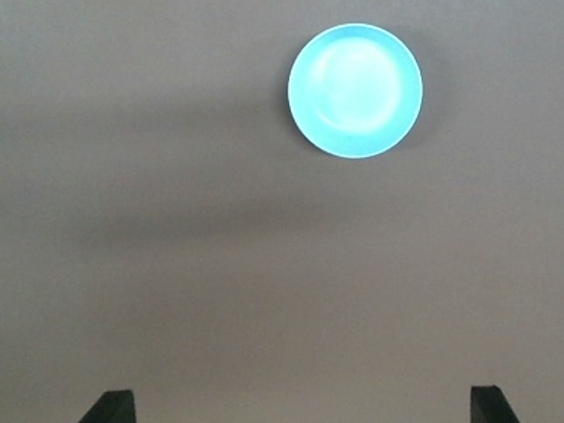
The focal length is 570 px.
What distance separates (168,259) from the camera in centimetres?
62.7

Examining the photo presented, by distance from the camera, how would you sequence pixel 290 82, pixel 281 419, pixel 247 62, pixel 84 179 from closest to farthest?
pixel 290 82
pixel 247 62
pixel 84 179
pixel 281 419

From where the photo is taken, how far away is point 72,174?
607 mm

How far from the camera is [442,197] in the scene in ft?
1.883

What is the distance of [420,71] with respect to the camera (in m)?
0.537

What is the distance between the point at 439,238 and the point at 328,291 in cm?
13.3

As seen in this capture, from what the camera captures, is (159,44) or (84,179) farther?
(84,179)

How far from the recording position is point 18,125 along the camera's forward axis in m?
0.597

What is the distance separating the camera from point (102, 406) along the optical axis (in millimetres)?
145

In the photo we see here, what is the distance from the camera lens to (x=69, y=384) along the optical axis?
68.9cm

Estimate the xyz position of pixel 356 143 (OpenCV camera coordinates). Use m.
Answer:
(0.072, -0.066, 0.545)

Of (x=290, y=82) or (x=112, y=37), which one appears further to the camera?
(x=112, y=37)

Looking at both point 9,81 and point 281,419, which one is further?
point 281,419

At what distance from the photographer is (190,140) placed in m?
0.583

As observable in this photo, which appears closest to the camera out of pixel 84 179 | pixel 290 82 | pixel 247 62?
pixel 290 82

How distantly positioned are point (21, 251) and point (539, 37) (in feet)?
1.898

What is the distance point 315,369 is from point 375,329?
85 mm

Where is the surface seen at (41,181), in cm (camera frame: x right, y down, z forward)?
(-24.7, -3.2, 61.3)

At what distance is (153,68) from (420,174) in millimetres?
285

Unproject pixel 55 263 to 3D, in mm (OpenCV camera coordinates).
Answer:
(-243, 56, 642)

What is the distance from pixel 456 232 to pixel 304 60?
0.776 feet

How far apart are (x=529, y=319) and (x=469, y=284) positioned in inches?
3.21

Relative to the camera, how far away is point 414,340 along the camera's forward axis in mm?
628
